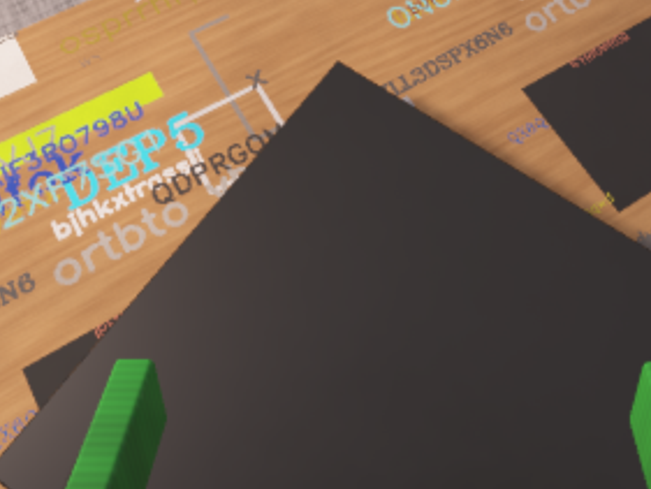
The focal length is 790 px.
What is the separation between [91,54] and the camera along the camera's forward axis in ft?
0.998

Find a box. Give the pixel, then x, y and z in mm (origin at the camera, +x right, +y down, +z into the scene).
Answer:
(436, 422), at (32, 49, 229)

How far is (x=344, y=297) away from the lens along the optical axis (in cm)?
24.2

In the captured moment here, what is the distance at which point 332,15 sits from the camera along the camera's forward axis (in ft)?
0.998

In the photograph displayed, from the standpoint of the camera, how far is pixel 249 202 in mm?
254

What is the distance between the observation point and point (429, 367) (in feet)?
0.768

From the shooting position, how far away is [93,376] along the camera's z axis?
0.240 metres

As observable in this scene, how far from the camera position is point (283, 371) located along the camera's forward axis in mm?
237

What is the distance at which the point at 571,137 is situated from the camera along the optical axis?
0.922 feet
